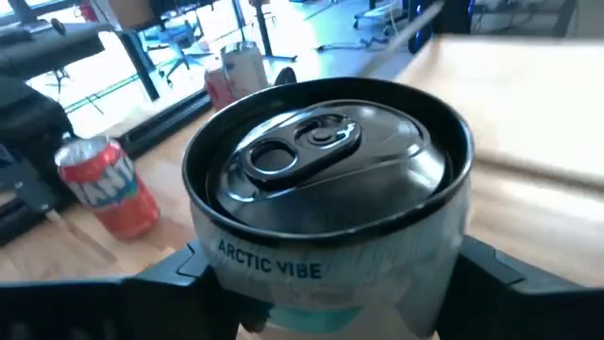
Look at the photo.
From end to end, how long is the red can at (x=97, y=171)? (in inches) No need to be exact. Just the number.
5
